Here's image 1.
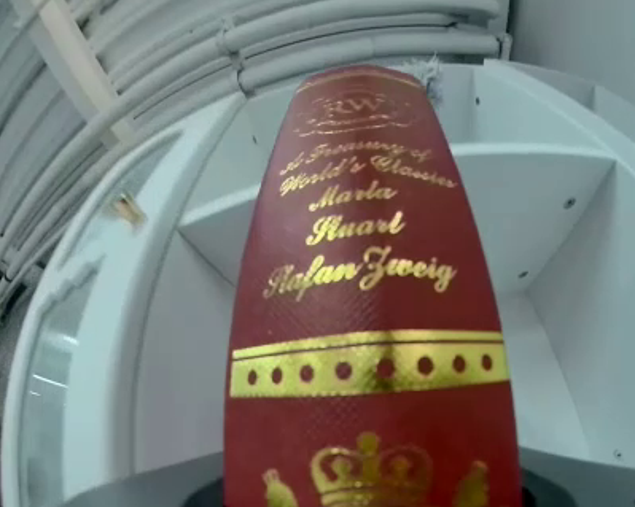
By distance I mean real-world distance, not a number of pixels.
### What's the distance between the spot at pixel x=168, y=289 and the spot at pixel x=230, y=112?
29 cm

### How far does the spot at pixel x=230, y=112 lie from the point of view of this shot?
34 cm

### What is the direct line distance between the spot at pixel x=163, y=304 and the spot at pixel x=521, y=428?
39 cm

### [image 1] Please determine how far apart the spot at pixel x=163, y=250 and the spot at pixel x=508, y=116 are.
43 cm

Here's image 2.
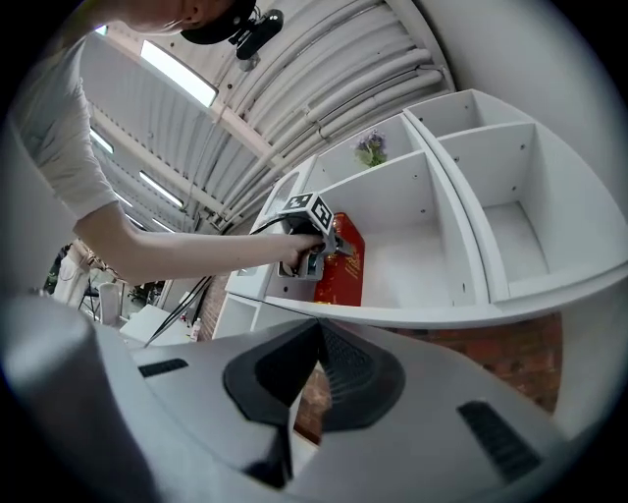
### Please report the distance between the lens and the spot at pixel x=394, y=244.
44 cm

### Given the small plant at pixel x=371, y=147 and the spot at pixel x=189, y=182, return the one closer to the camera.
The small plant at pixel x=371, y=147

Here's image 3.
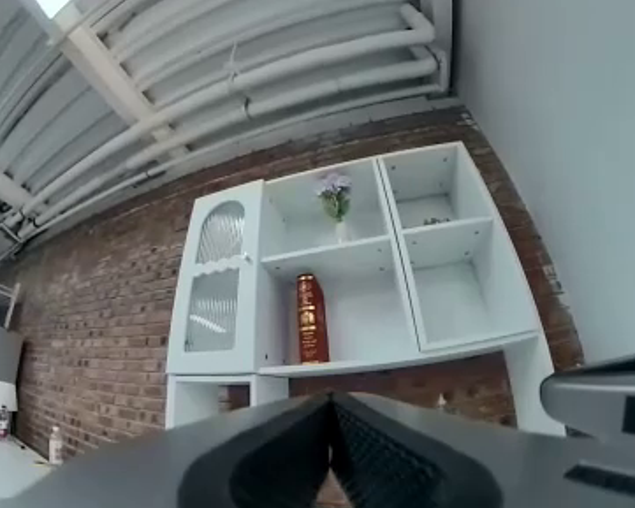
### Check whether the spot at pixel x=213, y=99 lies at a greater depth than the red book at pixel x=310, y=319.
Yes

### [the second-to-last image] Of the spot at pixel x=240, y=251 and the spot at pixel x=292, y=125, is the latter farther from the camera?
Yes

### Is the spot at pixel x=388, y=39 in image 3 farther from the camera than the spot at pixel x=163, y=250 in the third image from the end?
Yes

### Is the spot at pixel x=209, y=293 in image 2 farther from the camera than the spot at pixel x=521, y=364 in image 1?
Yes

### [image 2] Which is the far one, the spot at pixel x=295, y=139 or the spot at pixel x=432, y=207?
The spot at pixel x=295, y=139

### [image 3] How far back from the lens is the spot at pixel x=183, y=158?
155 cm

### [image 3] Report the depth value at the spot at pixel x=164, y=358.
109 cm

